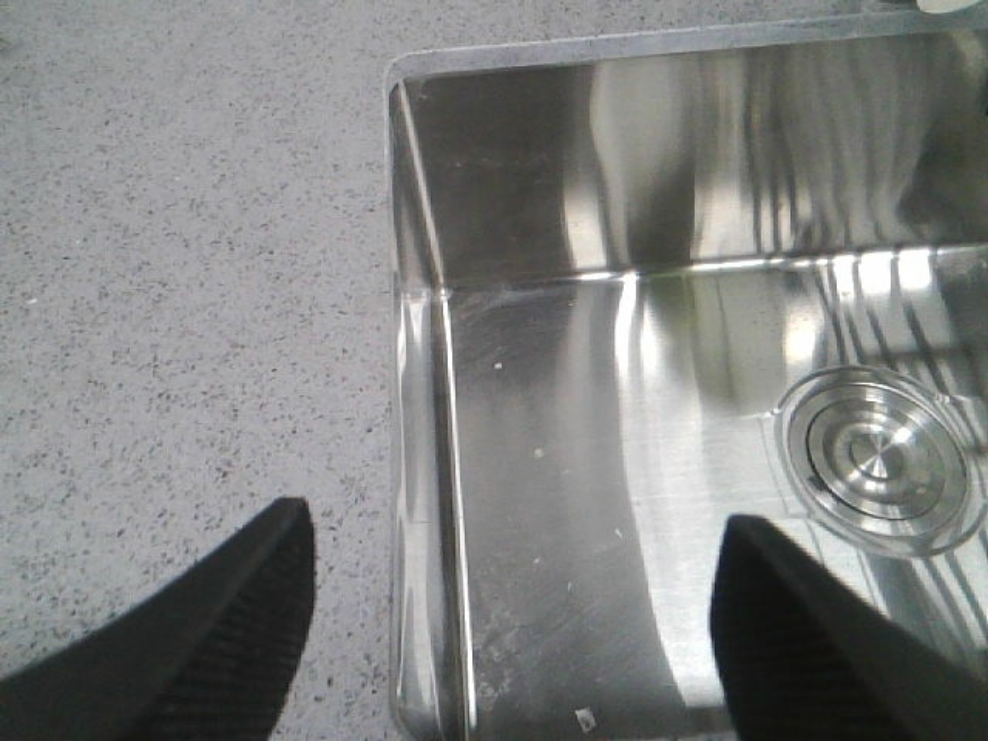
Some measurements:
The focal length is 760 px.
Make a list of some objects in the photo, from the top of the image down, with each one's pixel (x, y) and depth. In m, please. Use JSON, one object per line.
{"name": "stainless steel sink", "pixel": [653, 290], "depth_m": 0.561}
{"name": "metal sink drain strainer", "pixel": [876, 454], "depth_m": 0.499}

